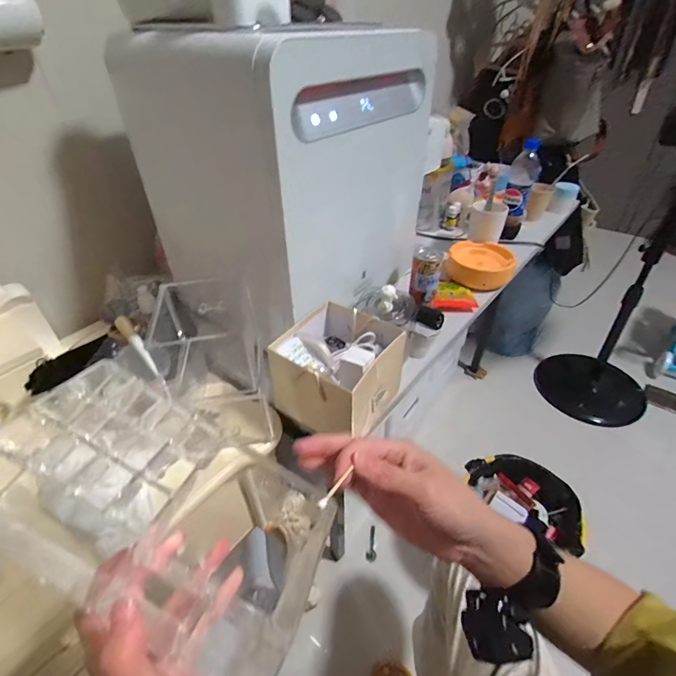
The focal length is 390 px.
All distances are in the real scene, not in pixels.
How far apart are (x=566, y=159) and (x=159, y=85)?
4.846 ft

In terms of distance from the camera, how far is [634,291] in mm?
1296

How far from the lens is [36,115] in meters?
0.599

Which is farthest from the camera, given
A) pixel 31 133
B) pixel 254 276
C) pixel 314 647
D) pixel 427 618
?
pixel 314 647

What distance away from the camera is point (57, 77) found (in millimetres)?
587

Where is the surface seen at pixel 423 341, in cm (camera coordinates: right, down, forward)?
(14.2, 0.5, 63.6)

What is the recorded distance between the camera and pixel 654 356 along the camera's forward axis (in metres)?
1.619

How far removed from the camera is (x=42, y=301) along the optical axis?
2.267 ft

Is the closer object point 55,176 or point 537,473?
point 55,176

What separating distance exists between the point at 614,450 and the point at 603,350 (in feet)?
1.356

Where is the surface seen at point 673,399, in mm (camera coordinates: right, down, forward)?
(1266, 232, 1460)

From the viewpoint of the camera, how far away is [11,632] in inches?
15.25

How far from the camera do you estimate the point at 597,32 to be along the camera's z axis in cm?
108.6

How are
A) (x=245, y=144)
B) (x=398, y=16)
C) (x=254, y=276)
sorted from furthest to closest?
(x=398, y=16) > (x=254, y=276) > (x=245, y=144)

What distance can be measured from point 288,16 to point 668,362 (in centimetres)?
183.5

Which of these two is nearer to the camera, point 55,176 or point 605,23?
point 55,176

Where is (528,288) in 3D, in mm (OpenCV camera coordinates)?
(772, -203, 1561)

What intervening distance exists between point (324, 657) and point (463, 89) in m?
1.877

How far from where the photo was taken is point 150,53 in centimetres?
45.2

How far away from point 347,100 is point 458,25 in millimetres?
1258

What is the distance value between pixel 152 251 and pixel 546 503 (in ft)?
3.576

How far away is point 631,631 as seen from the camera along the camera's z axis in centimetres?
30.5

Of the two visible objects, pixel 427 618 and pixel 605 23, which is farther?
pixel 605 23
